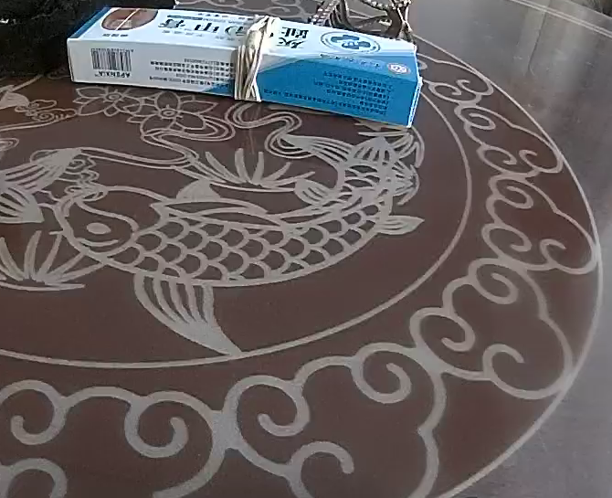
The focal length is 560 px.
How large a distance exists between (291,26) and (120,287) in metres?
0.139

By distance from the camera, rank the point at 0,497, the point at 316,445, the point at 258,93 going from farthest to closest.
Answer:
the point at 258,93, the point at 316,445, the point at 0,497

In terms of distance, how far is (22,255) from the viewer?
0.152 meters

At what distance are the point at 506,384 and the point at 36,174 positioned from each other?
165 millimetres

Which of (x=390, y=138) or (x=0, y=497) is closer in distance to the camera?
(x=0, y=497)

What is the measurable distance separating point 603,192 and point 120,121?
208mm

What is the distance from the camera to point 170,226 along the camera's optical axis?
0.168 meters

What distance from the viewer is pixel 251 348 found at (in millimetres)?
142

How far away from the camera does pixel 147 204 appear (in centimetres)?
17.4

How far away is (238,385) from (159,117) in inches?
4.81

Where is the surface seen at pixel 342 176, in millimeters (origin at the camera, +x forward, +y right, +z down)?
(200, 14, -26)

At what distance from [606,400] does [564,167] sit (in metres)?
0.122

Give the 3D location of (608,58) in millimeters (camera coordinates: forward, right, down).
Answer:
(379, 242, -154)

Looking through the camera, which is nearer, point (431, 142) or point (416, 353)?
point (416, 353)

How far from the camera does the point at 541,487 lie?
4.97 inches

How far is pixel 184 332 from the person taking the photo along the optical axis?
0.142 meters

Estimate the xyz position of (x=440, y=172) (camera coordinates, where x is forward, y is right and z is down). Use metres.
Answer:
(0.213, 0.052, -0.030)

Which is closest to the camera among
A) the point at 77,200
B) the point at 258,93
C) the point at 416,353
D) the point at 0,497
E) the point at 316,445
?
the point at 0,497

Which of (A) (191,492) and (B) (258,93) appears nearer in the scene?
(A) (191,492)

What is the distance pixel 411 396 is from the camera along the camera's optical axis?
0.458ft

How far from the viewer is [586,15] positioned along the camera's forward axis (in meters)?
0.465

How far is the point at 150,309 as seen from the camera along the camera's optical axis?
0.476 feet

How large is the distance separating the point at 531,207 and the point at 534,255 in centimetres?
2.8
